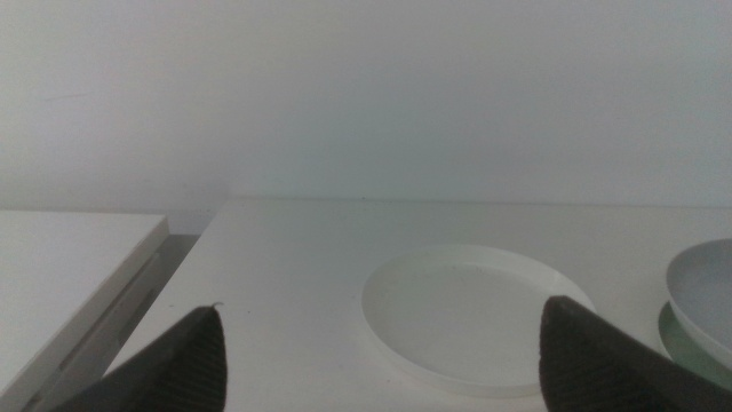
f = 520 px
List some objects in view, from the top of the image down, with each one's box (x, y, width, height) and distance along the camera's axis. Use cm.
- white plate: [667, 239, 65, 131]; 45.0 cm
- white plate: [361, 245, 233, 152]; 42.2 cm

